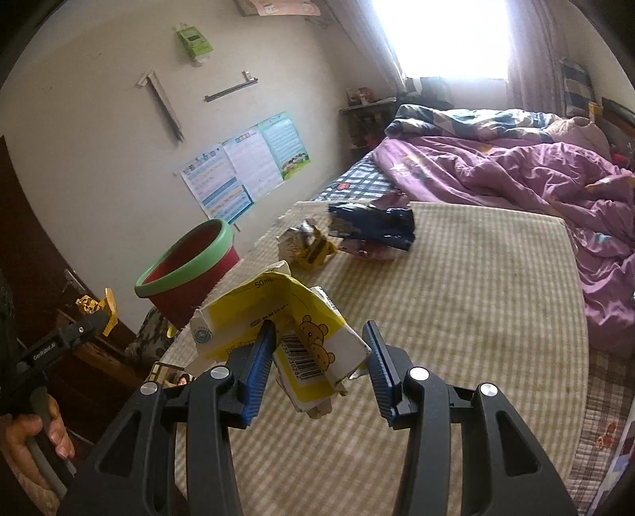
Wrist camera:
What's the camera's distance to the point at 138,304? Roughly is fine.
131 cm

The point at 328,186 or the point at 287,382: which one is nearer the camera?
The point at 287,382

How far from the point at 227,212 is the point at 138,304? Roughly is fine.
94 cm

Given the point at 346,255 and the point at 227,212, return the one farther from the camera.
The point at 227,212

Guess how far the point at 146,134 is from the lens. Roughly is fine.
111 cm

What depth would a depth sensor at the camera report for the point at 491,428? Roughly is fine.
4 cm

